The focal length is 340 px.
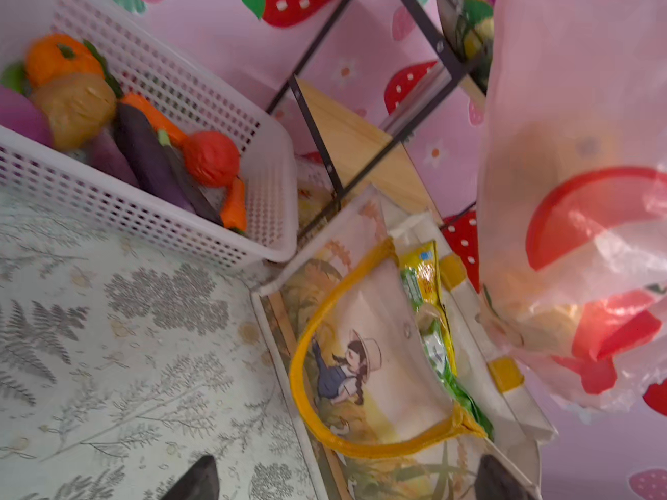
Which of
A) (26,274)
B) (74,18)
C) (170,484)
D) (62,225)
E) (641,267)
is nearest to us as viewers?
(641,267)

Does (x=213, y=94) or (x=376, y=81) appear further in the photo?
(x=376, y=81)

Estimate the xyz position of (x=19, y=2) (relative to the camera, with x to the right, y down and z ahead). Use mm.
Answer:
(-332, -244, 401)

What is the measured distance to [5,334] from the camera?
0.942 ft

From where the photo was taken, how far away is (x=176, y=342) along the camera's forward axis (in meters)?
0.373

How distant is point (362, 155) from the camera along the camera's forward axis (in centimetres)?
52.9

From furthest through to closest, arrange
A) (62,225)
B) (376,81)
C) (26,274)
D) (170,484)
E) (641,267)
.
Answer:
(376,81)
(62,225)
(26,274)
(170,484)
(641,267)

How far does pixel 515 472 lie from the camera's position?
0.821ft

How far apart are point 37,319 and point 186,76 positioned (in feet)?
1.111

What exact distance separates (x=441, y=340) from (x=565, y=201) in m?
0.293

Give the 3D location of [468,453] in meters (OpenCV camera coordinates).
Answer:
(0.123, 0.173, 0.291)

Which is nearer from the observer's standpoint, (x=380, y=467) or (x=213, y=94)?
(x=380, y=467)

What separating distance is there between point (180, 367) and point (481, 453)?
0.305 metres

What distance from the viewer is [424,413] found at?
0.991 feet

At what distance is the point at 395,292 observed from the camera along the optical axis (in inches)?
12.17

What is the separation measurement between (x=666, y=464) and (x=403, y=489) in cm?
50.4

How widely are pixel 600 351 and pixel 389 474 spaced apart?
24.4 centimetres

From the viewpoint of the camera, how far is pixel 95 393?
0.993 feet

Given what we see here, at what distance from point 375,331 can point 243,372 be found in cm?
17.7

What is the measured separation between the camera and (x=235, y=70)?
595 mm

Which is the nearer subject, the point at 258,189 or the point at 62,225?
the point at 62,225

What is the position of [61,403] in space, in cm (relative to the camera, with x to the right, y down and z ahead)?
(-22.4, 11.9, 28.4)

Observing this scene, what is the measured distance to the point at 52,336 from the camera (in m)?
0.306
